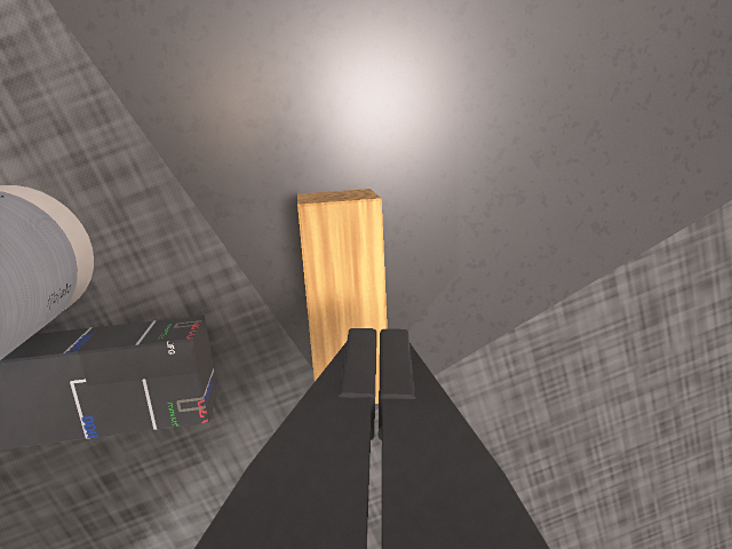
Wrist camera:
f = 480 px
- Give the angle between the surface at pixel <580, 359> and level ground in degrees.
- 0 deg
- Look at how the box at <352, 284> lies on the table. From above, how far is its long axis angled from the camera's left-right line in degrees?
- 87 deg
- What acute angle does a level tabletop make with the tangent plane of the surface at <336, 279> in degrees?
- 0 deg
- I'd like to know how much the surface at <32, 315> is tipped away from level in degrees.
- 90 deg
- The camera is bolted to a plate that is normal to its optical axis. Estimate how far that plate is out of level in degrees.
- 18 deg
